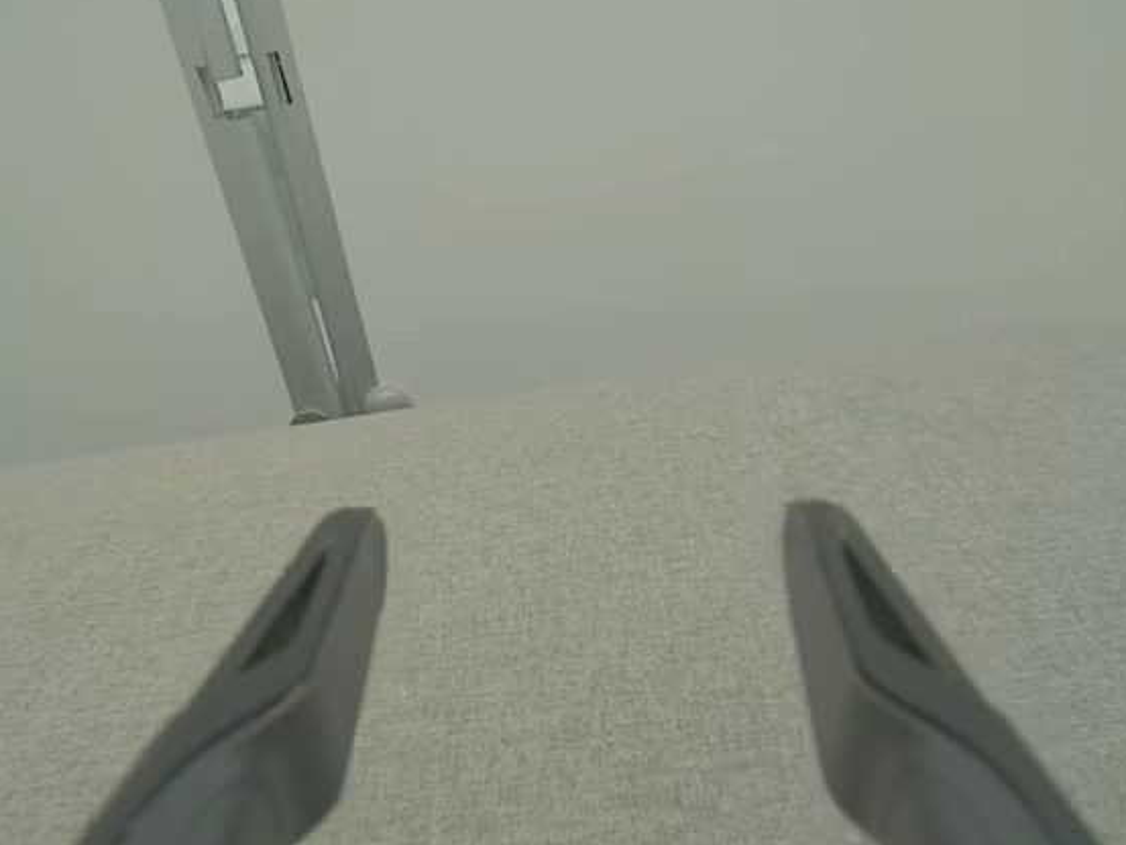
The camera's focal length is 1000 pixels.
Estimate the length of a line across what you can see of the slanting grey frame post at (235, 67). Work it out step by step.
Real size ≈ 7.8 cm
Edge pixels: (185, 83), (293, 50)
Size in the image = √((293 - 185)² + (83 - 50)²) = 113 px
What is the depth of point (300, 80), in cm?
70.4
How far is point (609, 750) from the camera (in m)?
0.269
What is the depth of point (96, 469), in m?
0.485
